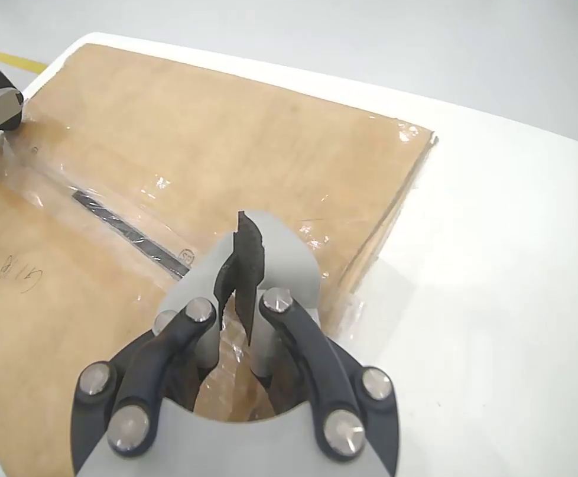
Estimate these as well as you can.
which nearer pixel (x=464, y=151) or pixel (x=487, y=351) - pixel (x=487, y=351)
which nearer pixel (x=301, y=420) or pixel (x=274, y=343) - pixel (x=301, y=420)
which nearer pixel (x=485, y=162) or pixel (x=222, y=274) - pixel (x=222, y=274)
